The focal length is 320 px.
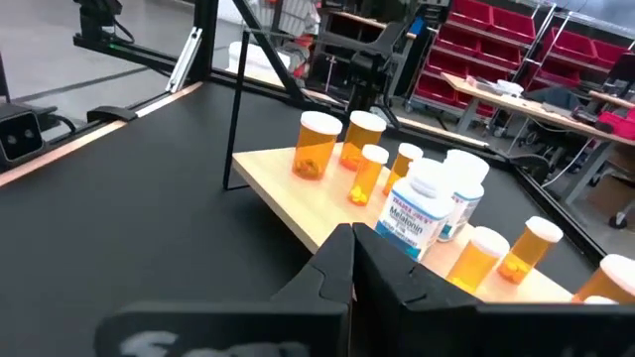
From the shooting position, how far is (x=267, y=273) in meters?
0.295

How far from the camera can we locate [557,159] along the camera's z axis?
10.921 ft

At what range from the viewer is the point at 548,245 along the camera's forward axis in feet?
0.893

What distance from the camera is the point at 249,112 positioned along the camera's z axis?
0.610m

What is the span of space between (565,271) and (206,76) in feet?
2.399

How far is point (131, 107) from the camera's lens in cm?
51.2

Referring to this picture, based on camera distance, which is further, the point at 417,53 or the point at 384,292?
the point at 417,53

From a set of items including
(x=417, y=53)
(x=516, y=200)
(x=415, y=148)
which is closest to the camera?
(x=415, y=148)

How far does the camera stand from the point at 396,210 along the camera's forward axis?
0.273 m

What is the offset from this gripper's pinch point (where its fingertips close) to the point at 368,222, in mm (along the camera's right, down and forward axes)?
(38, 24, 212)

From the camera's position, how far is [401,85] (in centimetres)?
450.7

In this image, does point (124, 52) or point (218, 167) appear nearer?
point (218, 167)

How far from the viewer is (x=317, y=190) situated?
348 mm

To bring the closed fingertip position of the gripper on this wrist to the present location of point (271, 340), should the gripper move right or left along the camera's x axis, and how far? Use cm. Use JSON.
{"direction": "left", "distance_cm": 1.6}

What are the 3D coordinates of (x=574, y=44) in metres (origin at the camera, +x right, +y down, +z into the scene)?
(3.182, -1.694, 3.959)

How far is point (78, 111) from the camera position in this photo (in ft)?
7.506

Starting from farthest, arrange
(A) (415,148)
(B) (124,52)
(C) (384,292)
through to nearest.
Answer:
(B) (124,52) → (A) (415,148) → (C) (384,292)

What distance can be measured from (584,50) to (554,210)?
4.762 m

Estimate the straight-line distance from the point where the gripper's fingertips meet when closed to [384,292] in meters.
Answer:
0.041

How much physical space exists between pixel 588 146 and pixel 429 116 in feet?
6.553

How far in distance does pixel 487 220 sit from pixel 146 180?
18.76 inches

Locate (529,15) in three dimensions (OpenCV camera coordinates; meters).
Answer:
(2.623, -2.060, 3.973)

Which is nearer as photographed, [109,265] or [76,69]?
[109,265]

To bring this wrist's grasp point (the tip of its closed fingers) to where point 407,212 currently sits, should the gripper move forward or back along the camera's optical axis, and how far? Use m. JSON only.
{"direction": "forward", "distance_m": 0.157}

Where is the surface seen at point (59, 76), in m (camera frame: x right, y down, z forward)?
(-2.210, -0.874, 2.691)

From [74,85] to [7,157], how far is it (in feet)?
9.751

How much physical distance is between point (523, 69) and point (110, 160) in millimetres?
5018
